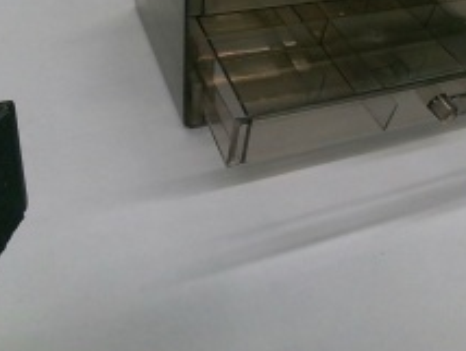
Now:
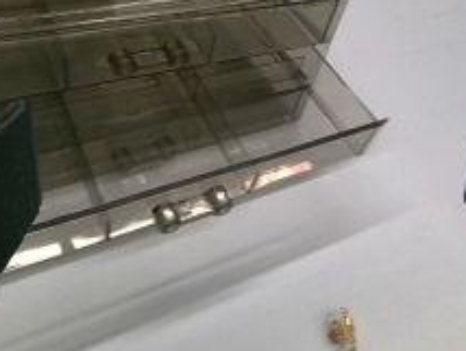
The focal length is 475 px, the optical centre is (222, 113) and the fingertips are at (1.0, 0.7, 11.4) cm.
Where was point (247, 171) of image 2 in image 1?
out of view
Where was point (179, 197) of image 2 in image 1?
[454, 91]
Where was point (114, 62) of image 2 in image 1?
out of view
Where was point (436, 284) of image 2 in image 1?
out of view
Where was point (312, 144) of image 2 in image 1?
out of view
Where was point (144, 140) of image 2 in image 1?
[380, 62]
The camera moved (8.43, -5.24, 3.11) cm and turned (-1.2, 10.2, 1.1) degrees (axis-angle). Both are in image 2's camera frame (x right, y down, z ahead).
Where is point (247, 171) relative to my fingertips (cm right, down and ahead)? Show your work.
Match in image 1: out of view, so can't triangulate
Depth ≈ 21.2 cm
Right of the camera = (x - centre x) × depth / focal length = (247 - 222) × 21.2 / 475 = 1.1 cm
Down from the camera = (y - centre y) × depth / focal length = (171 - 113) × 21.2 / 475 = 2.6 cm
Offset = (right, down, depth) - fingertips = (1.1, 2.6, 21.2) - (1.0, 0.7, 11.4) = (0.1, 1.9, 9.8) cm
Between the fingers? no
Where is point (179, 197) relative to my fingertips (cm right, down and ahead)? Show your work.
Match in image 1: (454, 91)
Lens distortion: small
With the camera's turn undone = (454, 91) rotated by (1.2, -10.2, -1.1) degrees = (356, 79)
Shift in x = 356 - 179 = 177 px
Pixels from centre = 356 - 222 = 134 px
Depth = (focal length × move right - pixels from centre × move ahead) / shift = (475 × 8.43 - 134 × 3.11) / 177 = (4004.25 - 416.74) / 177 = 3587.51 / 177 = 20.3 cm
Right of the camera = (x - centre x) × depth / focal length = (179 - 222) × 20.3 / 475 = -1.8 cm
Down from the camera = (y - centre y) × depth / focal length = (197 - 113) × 20.3 / 475 = 3.6 cm
Offset = (right, down, depth) - fingertips = (-1.8, 3.6, 20.3) - (1.0, 0.7, 11.4) = (-2.8, 2.9, 8.9) cm
Between the fingers? no
